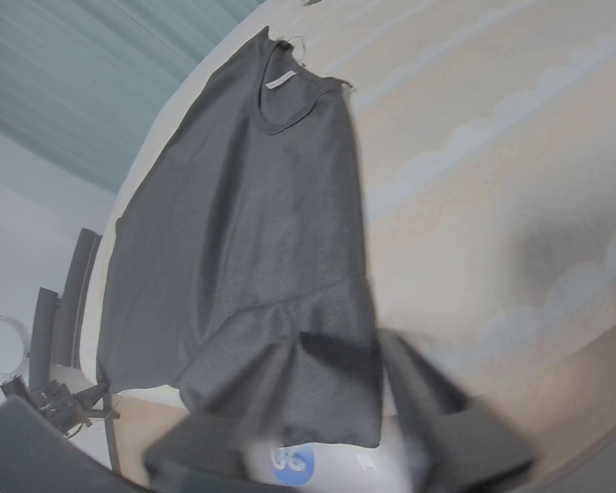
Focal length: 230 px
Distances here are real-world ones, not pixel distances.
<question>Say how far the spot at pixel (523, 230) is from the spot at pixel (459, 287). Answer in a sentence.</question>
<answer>They're about 32 millimeters apart.</answer>
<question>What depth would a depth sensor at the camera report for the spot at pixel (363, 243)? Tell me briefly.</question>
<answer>104 millimeters, roughly.</answer>
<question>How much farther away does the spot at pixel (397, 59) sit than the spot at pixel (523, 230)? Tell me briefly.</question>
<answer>Estimated 59 millimeters.</answer>
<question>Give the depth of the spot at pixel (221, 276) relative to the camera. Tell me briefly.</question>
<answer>159 millimeters.</answer>
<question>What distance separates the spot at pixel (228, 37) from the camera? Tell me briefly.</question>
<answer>Around 776 millimeters.</answer>
